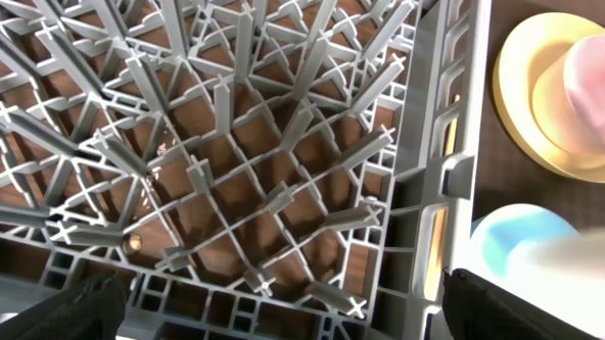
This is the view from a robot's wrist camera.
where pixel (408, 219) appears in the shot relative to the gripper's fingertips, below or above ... above
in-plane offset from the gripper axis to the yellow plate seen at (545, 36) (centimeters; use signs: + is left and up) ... (-28, 5)
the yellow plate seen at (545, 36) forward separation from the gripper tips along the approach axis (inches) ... 12
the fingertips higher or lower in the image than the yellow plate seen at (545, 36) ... lower
